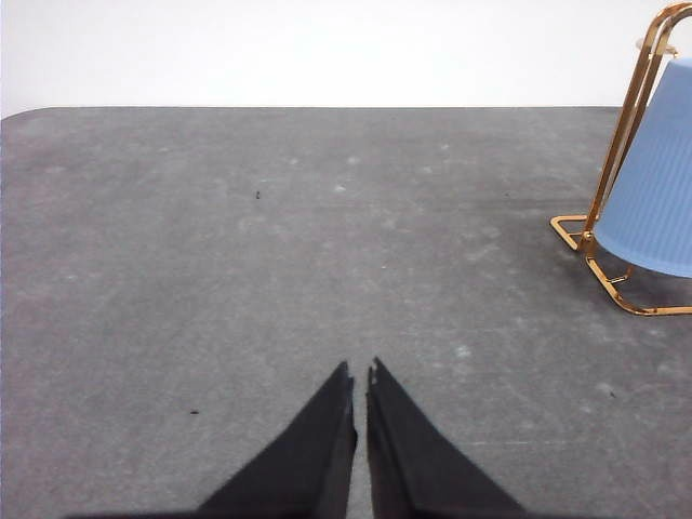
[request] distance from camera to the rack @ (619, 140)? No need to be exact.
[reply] 0.33 m or so.
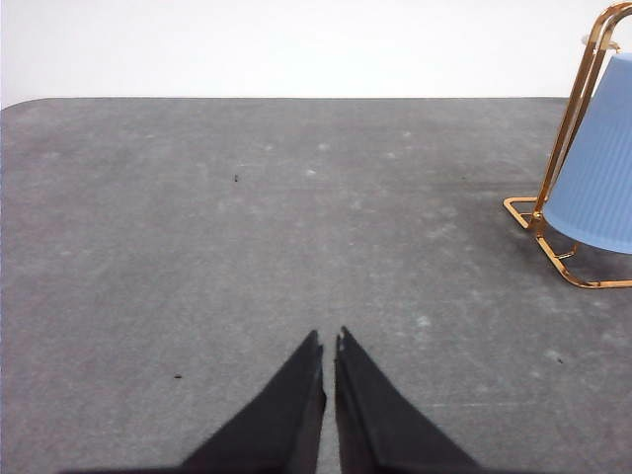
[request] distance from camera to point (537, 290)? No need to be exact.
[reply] 0.32 m or so.
